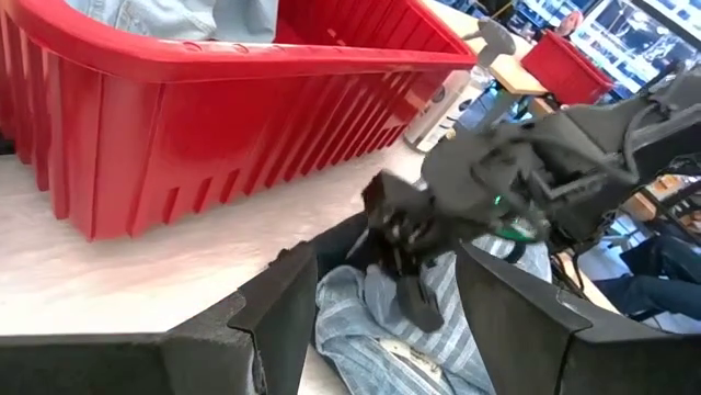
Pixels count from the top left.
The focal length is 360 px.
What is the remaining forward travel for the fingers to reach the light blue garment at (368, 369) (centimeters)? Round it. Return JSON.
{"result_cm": 15}
